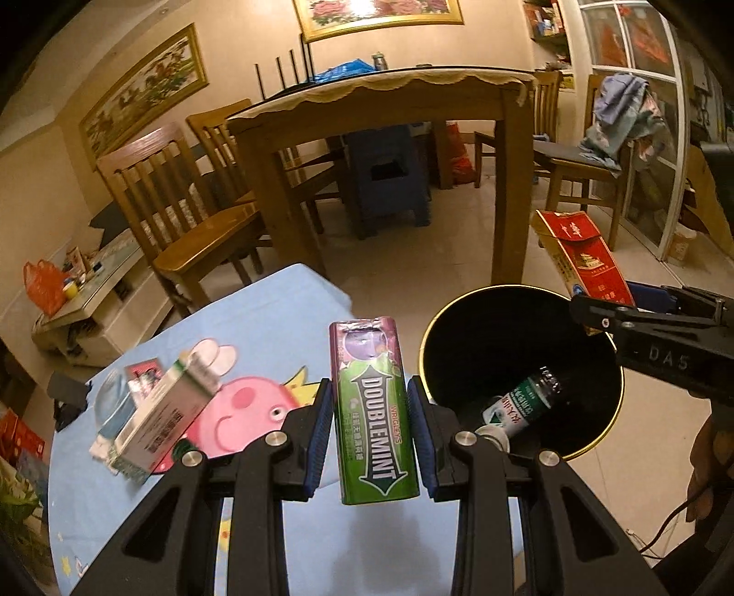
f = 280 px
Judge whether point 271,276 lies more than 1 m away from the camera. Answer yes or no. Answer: no
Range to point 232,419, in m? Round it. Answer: 0.24 m
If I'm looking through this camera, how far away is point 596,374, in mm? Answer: 266 mm
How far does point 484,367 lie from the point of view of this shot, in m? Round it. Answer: 0.41 m
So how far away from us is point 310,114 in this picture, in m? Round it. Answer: 0.57 m
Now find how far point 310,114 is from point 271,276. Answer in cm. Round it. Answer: 48 cm
